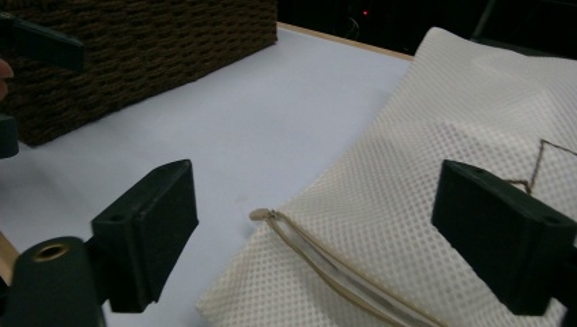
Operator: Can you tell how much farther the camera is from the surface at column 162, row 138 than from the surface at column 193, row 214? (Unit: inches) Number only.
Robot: 7.8
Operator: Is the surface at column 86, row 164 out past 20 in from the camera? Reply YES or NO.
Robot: NO
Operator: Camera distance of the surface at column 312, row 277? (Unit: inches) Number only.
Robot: 7.1
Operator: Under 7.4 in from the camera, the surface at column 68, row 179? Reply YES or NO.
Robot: NO
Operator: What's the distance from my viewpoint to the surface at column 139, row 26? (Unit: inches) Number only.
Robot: 12.0
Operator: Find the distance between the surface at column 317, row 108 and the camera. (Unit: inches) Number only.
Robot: 13.7
